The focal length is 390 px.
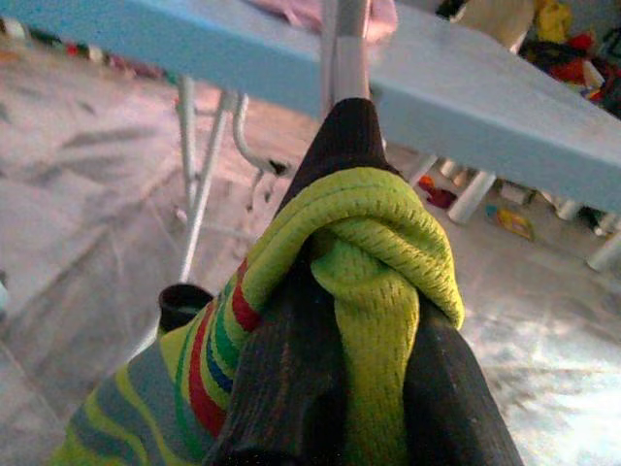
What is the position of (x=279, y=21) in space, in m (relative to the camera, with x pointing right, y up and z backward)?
(-0.024, 0.162, -0.306)

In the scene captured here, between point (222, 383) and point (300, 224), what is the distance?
3.8 cm

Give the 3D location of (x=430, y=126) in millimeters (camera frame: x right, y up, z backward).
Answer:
(88, 75, -287)

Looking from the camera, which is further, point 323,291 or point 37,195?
point 37,195

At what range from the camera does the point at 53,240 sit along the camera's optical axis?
967 mm

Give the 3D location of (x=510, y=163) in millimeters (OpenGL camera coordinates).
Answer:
(156, 51, -304)

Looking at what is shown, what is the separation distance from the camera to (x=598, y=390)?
3.653ft

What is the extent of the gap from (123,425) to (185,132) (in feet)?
2.027

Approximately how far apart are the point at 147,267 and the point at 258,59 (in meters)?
0.842

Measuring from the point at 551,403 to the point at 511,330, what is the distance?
0.227m

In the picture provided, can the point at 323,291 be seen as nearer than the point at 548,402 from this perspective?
Yes

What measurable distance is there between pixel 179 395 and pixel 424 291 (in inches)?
2.53

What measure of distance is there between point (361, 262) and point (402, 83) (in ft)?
0.807

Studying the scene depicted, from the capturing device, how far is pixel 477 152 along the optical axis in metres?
0.300

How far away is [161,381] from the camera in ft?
0.337

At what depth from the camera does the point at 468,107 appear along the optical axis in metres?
0.284

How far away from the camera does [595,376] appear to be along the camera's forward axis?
1154 mm

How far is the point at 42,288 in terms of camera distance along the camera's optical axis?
0.866 meters

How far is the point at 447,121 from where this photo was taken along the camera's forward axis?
285mm

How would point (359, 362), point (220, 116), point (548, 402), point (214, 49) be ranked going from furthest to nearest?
point (548, 402) → point (220, 116) → point (214, 49) → point (359, 362)

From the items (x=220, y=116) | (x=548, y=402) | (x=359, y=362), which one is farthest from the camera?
(x=548, y=402)

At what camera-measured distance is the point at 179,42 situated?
258mm

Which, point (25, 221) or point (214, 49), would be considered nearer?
point (214, 49)
